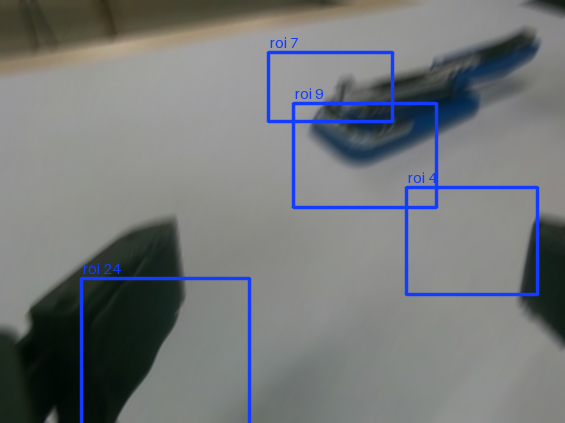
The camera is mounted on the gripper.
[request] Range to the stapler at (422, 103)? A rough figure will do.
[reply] 11 inches
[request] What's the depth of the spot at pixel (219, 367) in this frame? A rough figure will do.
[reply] 6 inches
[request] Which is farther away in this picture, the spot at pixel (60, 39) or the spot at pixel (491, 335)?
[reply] The spot at pixel (60, 39)
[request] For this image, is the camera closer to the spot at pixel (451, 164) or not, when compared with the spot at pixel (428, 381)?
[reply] Nope
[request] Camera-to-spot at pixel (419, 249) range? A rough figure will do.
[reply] 8 inches
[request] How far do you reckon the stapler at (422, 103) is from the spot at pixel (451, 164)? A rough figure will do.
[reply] 2 inches
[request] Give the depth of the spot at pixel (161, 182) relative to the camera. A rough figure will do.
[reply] 9 inches
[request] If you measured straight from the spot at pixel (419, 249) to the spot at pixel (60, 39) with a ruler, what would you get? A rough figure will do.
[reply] 56 inches
